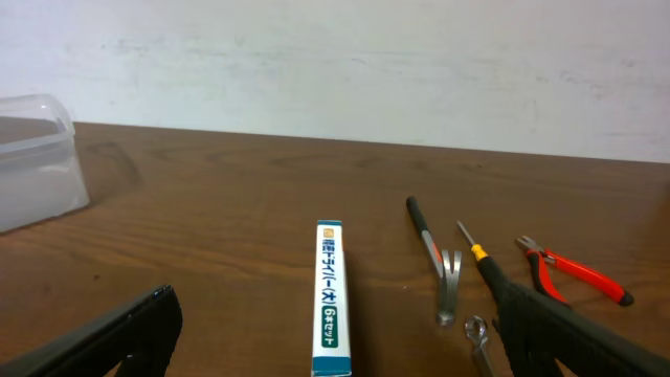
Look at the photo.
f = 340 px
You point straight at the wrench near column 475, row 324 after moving 4.8 inches to the right and 6.1 inches down.
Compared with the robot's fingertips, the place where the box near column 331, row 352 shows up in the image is lower.
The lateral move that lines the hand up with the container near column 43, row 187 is 12.5 inches to the left.
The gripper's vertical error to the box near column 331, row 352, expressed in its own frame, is 3.0 inches down.
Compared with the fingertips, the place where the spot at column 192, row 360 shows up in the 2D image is lower.
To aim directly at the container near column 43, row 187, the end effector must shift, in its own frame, down.
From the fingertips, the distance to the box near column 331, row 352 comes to 3.6 inches.
